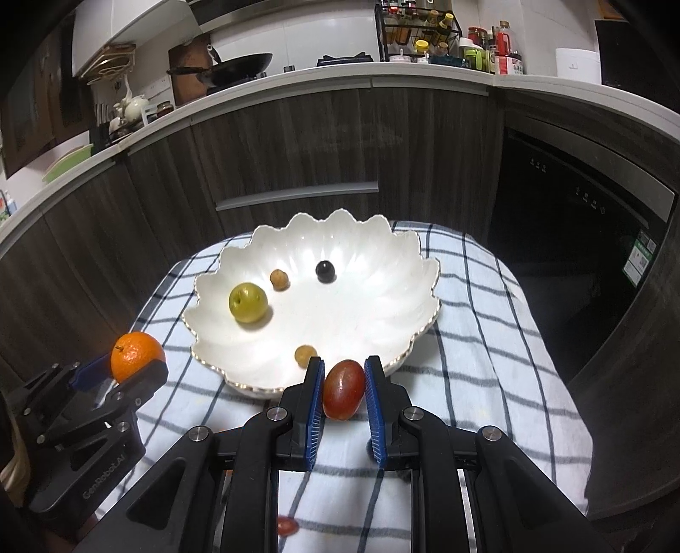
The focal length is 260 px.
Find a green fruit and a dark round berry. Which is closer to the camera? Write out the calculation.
Green fruit: pixel (249, 304), depth ≈ 28.9 cm
Dark round berry: pixel (324, 269), depth ≈ 34.6 cm
Depths: 28.9 < 34.6
Closer: green fruit
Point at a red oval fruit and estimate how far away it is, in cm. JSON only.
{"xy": [345, 381], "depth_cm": 10.8}
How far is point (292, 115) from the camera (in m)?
0.637
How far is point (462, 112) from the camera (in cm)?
58.8
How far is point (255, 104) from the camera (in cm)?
60.4
